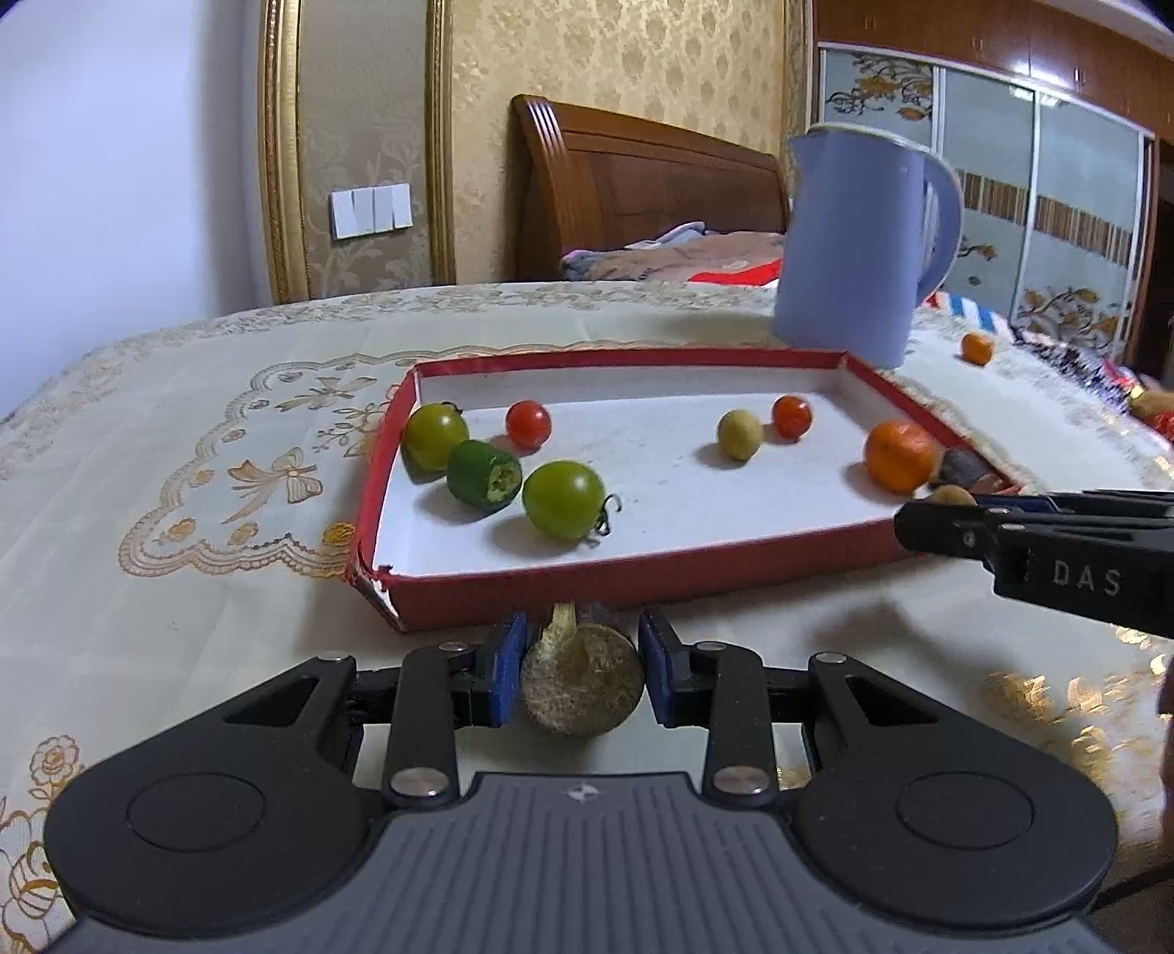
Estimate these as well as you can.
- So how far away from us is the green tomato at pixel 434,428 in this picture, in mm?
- Somewhere near 266 mm.
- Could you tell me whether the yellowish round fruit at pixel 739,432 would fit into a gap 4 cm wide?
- yes
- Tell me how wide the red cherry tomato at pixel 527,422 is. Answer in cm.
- The red cherry tomato at pixel 527,422: about 3 cm.
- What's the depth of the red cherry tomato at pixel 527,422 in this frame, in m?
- About 0.29 m from the camera.
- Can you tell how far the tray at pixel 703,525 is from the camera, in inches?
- Maybe 10 in.
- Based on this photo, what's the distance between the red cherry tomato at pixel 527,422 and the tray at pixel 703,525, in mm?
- It's about 109 mm.
